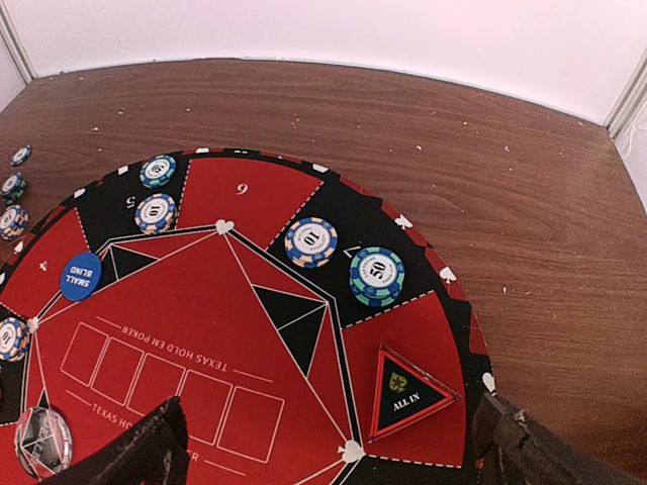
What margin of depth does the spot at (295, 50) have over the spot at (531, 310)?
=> by 214 millimeters
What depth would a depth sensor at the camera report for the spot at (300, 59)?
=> The depth is 459 millimeters.
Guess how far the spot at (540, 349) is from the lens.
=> 230 millimeters from the camera.
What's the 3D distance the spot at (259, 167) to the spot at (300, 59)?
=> The distance is about 240 millimeters.
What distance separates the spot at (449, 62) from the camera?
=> About 432 millimeters.
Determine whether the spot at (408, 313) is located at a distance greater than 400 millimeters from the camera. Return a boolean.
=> false
